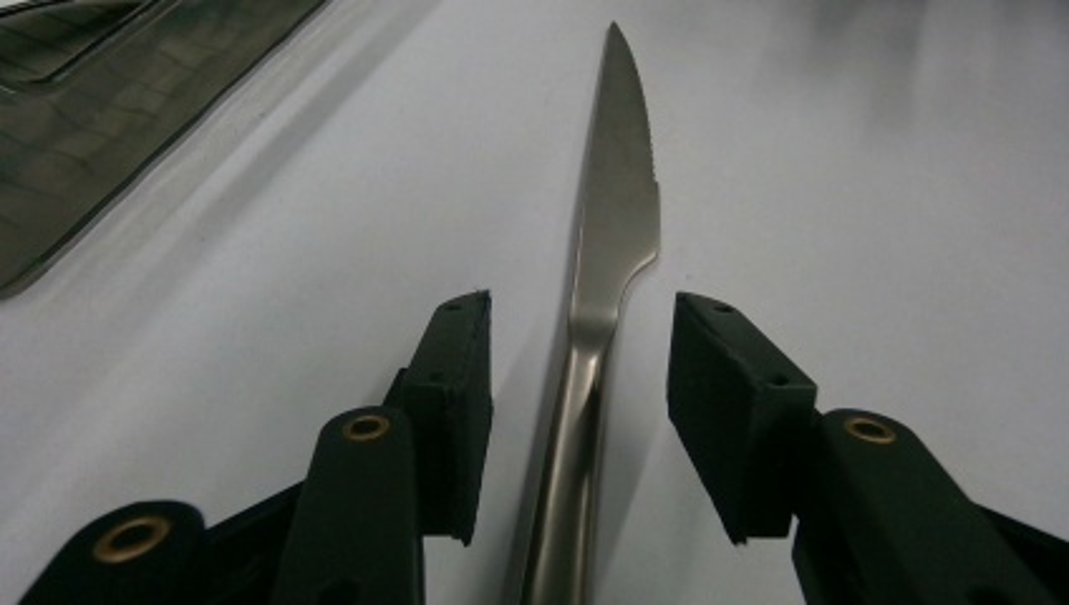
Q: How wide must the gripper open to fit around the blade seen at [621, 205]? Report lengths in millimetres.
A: 20 millimeters
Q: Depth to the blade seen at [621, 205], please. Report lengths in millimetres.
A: 148 millimeters
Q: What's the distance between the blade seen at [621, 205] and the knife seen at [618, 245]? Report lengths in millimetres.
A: 13 millimeters
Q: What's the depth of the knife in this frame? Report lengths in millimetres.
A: 141 millimeters
